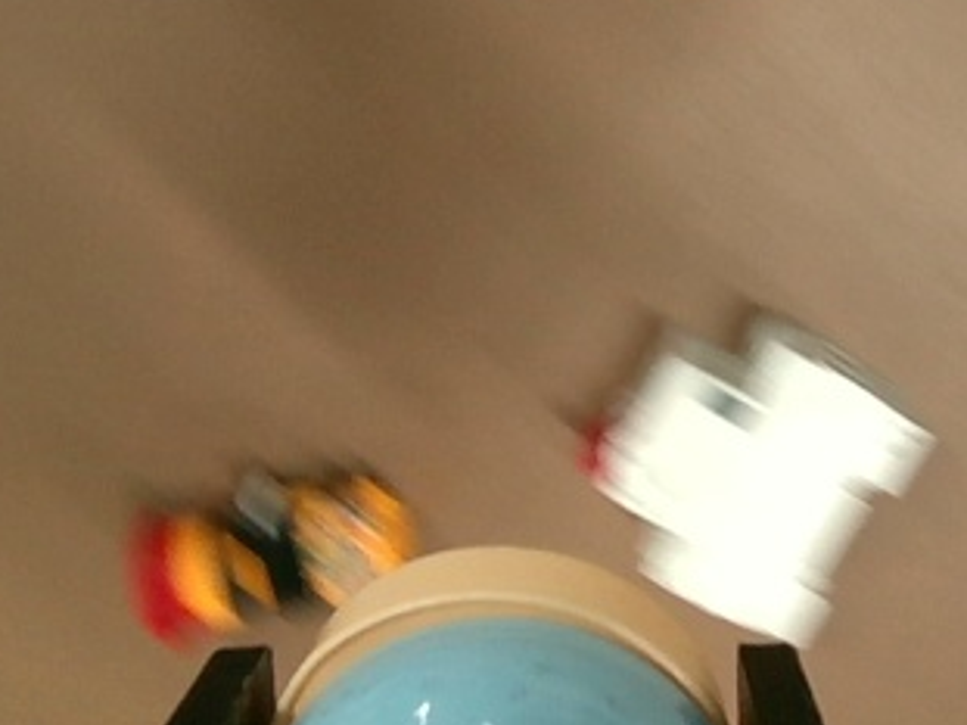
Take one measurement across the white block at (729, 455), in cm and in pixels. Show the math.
Real span ≈ 8.5 cm
Opposite edges: (617, 384), (854, 534)
Span in the image = √((854 − 617)² + (534 − 384)²) = 280 px
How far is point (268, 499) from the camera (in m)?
0.354
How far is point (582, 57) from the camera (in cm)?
33.9
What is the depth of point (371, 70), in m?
0.345
